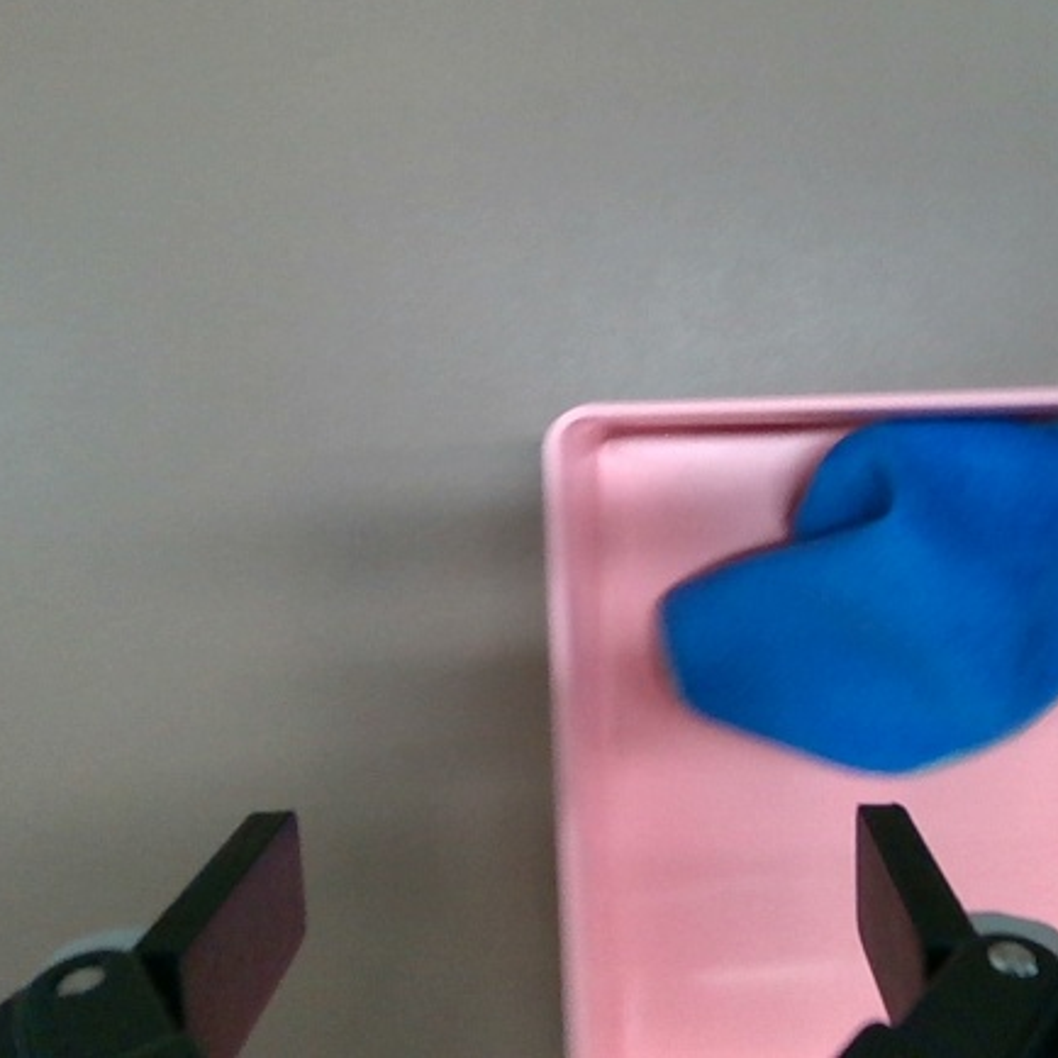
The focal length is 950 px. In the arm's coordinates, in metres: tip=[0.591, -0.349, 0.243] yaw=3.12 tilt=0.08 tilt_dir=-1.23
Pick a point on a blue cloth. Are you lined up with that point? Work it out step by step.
Blue cloth: pixel (922, 617)
Where the gripper would land: (630, 587)
Offset right in the picture ≈ 0.111 m
Offset up in the picture ≈ -0.004 m
Picture right, in the arm's axes = (cos(yaw), sin(yaw)) = (cos(3.12), sin(3.12)) = (-1.000, 0.022)
Picture up, in the arm's axes = (-sin(yaw), cos(yaw)) = (-0.022, -1.000)
Move = offset right × picture right + offset up × picture up = 0.111 × (-1.000, 0.022) + (-0.004) × (-0.022, -1.000) = (-0.111, 0.006) m
Goal = tip + move = (0.591, -0.349) + (-0.111, 0.006) = (0.480, -0.343) m
Distance to move = √((-0.111)² + 0.006²) = 0.111 m
Lined up (within 0.02 m)? 0.111 ≥ 0.02, so no
